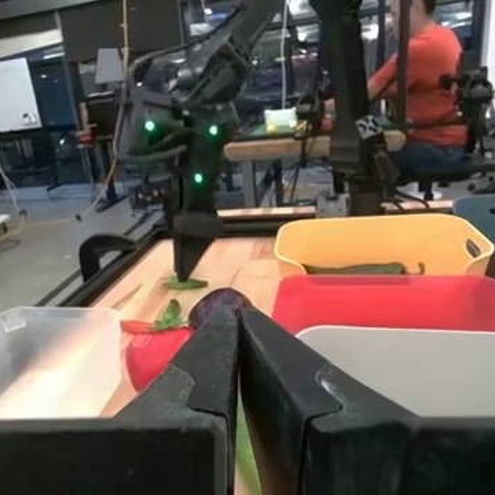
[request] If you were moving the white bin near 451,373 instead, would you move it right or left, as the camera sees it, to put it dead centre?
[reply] left
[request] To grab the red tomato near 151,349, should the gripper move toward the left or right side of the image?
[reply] left
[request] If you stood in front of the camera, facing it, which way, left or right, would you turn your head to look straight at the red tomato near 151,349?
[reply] right
